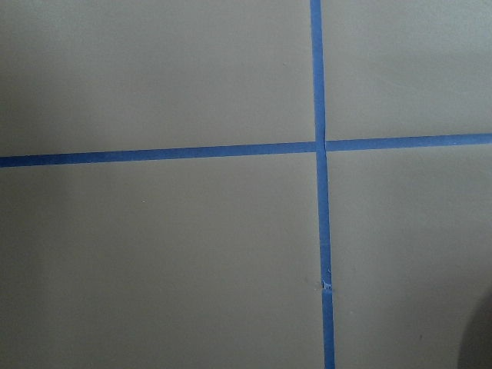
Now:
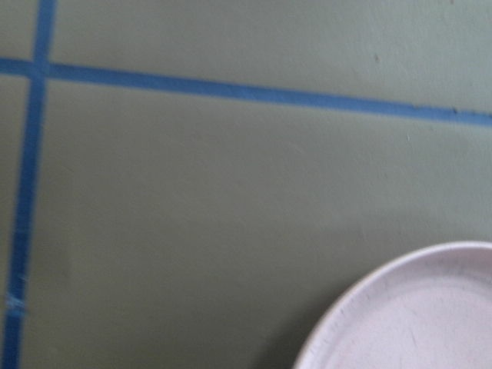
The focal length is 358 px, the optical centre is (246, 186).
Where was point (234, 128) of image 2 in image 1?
[446, 163]
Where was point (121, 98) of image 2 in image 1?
[372, 156]
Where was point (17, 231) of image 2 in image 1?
[322, 244]
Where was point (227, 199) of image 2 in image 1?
[447, 210]
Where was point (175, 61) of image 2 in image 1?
[402, 125]
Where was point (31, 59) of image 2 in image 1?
[316, 140]
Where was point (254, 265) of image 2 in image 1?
[469, 251]
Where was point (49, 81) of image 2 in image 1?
[328, 152]
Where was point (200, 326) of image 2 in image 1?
[438, 292]
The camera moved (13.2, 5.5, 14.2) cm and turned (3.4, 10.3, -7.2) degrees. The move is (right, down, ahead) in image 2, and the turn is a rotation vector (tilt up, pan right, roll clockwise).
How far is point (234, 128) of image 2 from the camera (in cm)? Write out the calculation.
Match in image 1: (446, 163)
Lens distortion: small
Without the rotation = (446, 163) rotated by (-3.4, -10.3, 7.2) degrees = (369, 205)
Disparity in x = 369 - 234 = 135 px
Pixels from centre = 369 - 246 = 123 px
Depth = (focal length * move right - pixels from centre * move ahead) / disparity = (358 * 13.2 - 123 * 14.2) / 135 = (4725.6 - 1746.6) / 135 = 2979 / 135 = 22.1 cm
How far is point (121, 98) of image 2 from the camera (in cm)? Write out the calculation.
Match in image 1: (372, 156)
Lens distortion: small
Without the rotation = (372, 156) rotated by (-3.4, -10.3, 7.2) degrees = (305, 190)
Disparity in x = 305 - 121 = 184 px
Pixels from centre = 305 - 246 = 59 px
Depth = (focal length * move right - pixels from centre * move ahead) / disparity = (358 * 13.2 - 59 * 14.2) / 184 = (4725.6 - 837.8) / 184 = 3887.8 / 184 = 21.1 cm
